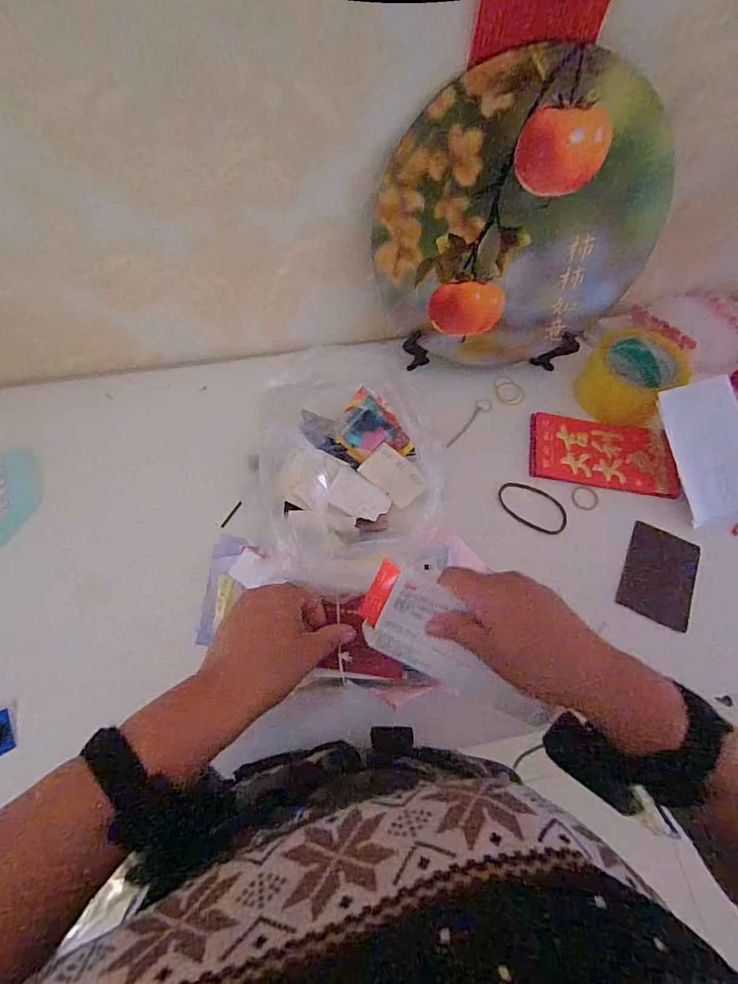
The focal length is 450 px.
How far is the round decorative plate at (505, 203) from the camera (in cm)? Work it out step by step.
Edges: (538, 41), (538, 366)
Real span ~ 33.1 cm
Apparent span = 366 - 41 = 325 px
Distance from the camera = focal length * real span / apparent span = 450 * 33.1 / 325 = 45.8 cm
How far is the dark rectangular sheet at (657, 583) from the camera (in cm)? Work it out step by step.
Edges: (672, 534), (649, 620)
Real span ~ 9.3 cm
Apparent span = sqrt((672 - 649)**2 + (620 - 534)**2) = 89 px
Distance from the camera = focal length * real span / apparent span = 450 * 9.3 / 89 = 47.0 cm
